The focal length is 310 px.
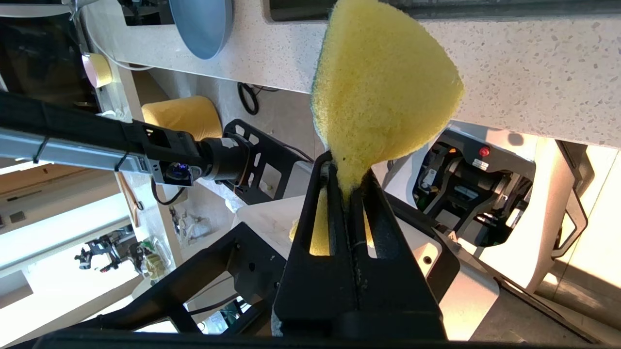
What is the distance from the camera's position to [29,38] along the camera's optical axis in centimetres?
115.6

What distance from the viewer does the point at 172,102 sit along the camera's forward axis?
7.125 ft

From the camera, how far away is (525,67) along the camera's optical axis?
282mm

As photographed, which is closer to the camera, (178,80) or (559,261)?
(559,261)

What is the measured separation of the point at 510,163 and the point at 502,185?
0.124m

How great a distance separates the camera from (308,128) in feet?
5.815

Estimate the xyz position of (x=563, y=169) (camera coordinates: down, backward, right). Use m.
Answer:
(-0.010, -0.808, 0.654)

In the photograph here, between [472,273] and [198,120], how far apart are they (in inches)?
83.88

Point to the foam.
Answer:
[383, 87]

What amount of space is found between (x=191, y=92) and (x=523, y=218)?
2.416 metres

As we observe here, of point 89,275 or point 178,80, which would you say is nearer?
point 178,80

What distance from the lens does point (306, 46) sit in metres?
0.446

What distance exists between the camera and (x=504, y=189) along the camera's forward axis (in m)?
0.986

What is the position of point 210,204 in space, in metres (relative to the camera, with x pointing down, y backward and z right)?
(0.304, -3.163, -1.020)

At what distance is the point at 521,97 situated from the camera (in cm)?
29.1

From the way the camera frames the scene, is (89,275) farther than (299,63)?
Yes

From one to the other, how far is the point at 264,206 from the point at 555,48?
31.2cm

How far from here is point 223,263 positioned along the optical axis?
31.0cm
